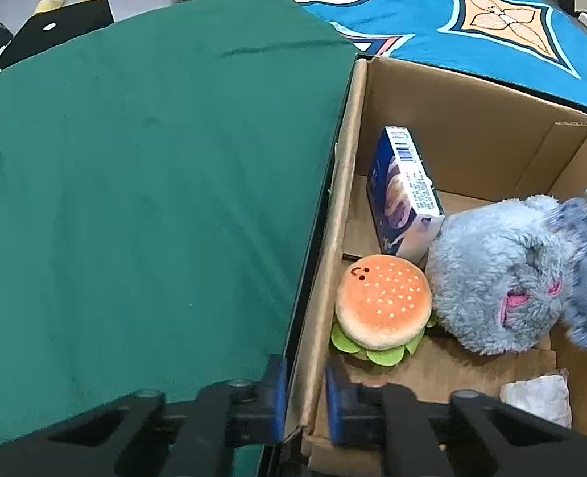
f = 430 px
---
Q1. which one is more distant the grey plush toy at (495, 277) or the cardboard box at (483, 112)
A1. the cardboard box

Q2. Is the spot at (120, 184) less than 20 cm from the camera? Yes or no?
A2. no

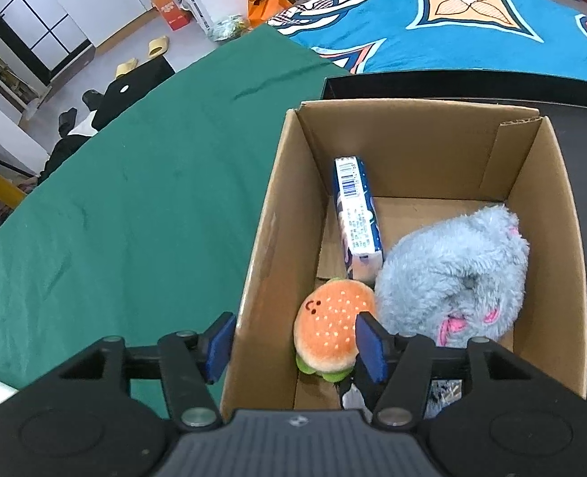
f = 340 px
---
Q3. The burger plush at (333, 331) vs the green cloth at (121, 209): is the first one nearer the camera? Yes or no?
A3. yes

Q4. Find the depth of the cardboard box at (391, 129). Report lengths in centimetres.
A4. 17.6 cm

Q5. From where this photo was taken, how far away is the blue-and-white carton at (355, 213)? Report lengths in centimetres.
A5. 17.7 cm

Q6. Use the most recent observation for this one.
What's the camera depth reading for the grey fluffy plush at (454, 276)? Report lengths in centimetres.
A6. 14.1 cm

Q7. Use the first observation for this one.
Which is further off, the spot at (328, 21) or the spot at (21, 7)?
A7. the spot at (21, 7)

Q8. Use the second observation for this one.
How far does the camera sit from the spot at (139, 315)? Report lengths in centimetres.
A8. 28.3 cm

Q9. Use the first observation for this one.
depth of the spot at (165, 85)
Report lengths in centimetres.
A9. 36.2 cm

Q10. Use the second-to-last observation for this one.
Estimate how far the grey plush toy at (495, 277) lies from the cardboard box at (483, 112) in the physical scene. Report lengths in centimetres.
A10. 9.8 cm

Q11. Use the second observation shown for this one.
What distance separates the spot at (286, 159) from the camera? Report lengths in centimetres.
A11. 16.7 cm

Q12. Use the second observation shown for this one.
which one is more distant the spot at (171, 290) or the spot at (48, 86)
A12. the spot at (48, 86)

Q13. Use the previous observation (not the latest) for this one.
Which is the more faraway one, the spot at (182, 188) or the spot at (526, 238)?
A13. the spot at (182, 188)

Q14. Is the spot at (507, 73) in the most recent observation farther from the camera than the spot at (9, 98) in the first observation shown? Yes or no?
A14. no

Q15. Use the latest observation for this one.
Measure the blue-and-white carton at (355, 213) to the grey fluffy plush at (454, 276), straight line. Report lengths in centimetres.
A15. 6.3 cm

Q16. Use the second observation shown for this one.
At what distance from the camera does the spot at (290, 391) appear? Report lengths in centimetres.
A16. 18.2 cm

